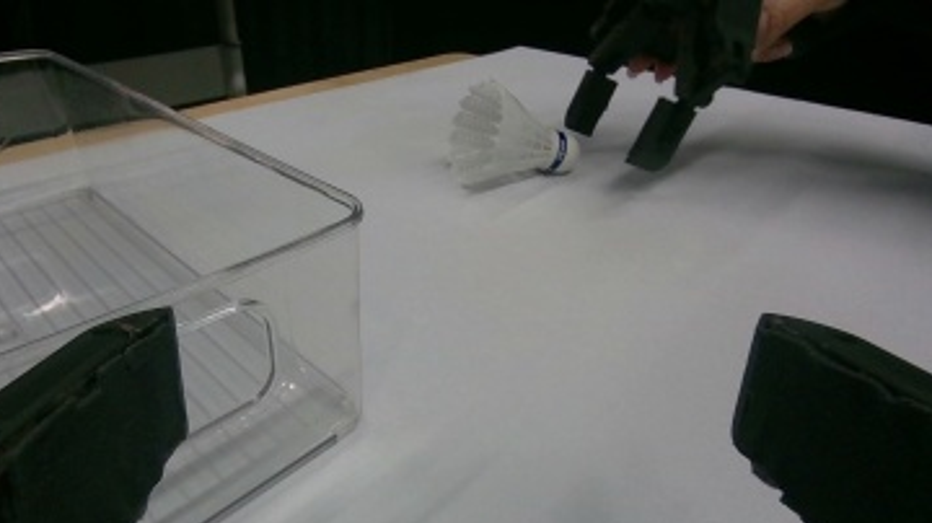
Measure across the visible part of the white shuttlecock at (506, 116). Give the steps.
Real span ≈ 5.5 cm
Edges: (500, 83), (517, 175)
Apparent span = √((517 − 500)² + (175 − 83)²) = 94 px
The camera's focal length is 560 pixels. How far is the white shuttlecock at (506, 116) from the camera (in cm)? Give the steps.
Depth = focal length × real span ÷ apparent span = 560 × 5.5 ÷ 94 = 32.8 cm
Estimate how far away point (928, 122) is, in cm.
52.6
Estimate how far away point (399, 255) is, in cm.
28.1
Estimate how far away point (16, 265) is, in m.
0.264
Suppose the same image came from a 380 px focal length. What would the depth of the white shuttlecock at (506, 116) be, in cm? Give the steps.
Depth = focal length × real span ÷ apparent span = 380 × 5.5 ÷ 94 = 22.2 cm
